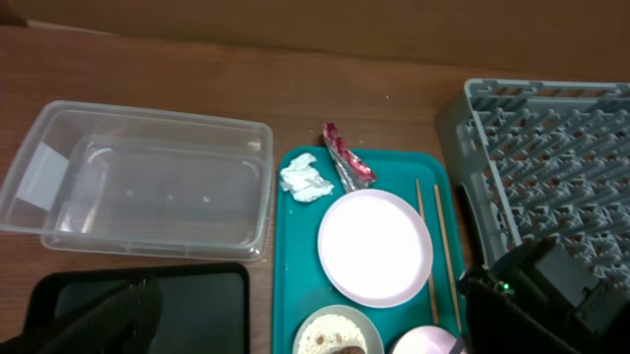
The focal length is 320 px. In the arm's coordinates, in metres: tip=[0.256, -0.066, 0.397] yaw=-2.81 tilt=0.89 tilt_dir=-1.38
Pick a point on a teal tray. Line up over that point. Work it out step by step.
Teal tray: pixel (305, 291)
Spot straight below the gripper: (267, 315)
Offset right in the picture ~ 0.054 m
Offset up in the picture ~ 0.034 m
Picture right, in the arm's axes = (cos(yaw), sin(yaw)) = (cos(-2.81), sin(-2.81)) = (-0.946, -0.326)
Picture up, in the arm's axes = (-sin(yaw), cos(yaw)) = (0.326, -0.946)
Move = offset right * picture right + offset up * picture up = 0.054 * (-0.946, -0.326) + 0.034 * (0.326, -0.946) = (-0.040, -0.050) m
New position = tip + move = (0.256, -0.066) + (-0.040, -0.050) = (0.216, -0.116) m
Length of the move = sqrt((-0.040)**2 + (-0.050)**2) = 0.064 m
Lined up before the move (within 0.02 m)? 0.064 >= 0.02, so no
